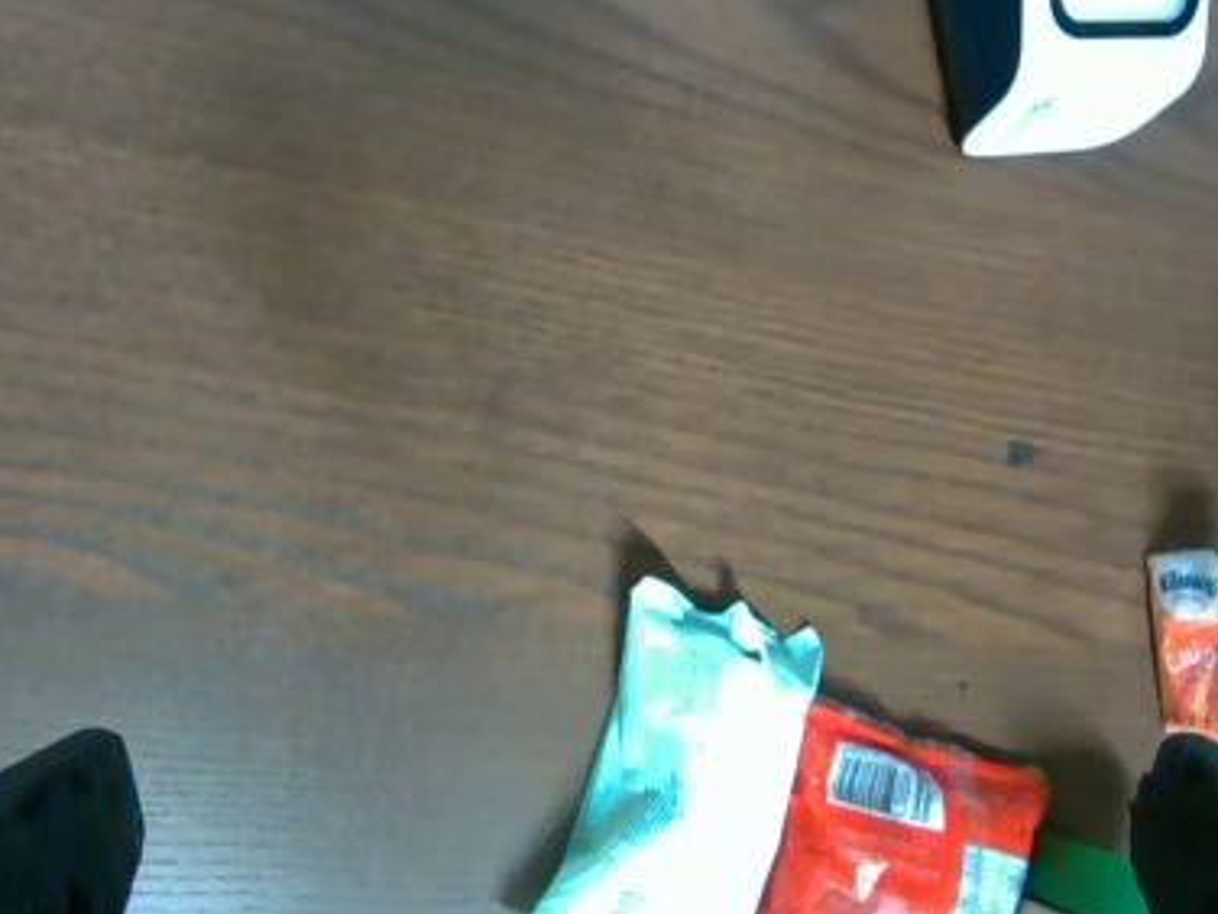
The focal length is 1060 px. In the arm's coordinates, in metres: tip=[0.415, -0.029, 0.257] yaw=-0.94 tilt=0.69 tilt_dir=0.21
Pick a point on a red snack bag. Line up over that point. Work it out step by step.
Red snack bag: at (911, 821)
Spot straight below the gripper: (355, 643)
Error right in the image ≈ 0.187 m
Error up in the image ≈ -0.059 m
Image right, in the arm's axes = (cos(yaw), sin(yaw)) = (cos(-0.94), sin(-0.94)) = (0.590, -0.808)
Image up, in the arm's axes = (-sin(yaw), cos(yaw)) = (0.808, 0.590)
Move = error right × image right + error up × image up = 0.187 × (0.590, -0.808) + (-0.059) × (0.808, 0.590) = (0.063, -0.186) m
Target = tip + move = (0.415, -0.029) + (0.063, -0.186) = (0.478, -0.215) m
Distance to move = √(0.063² + (-0.186)²) = 0.196 m
Lined up already (within 0.02 m)? 0.196 ≥ 0.02, so no
